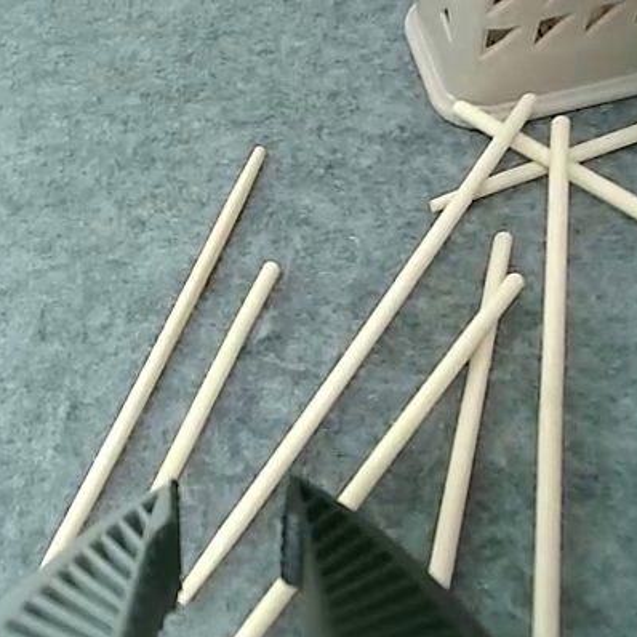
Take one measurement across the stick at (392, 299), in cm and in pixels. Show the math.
Actual size ≈ 19.6 cm
Endpoints: (181, 602), (535, 97)
Size in pixels = √((535 - 181)² + (602 - 97)²) = 617 px
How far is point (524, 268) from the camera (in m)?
0.23
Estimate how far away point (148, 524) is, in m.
0.11
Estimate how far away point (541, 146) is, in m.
0.23
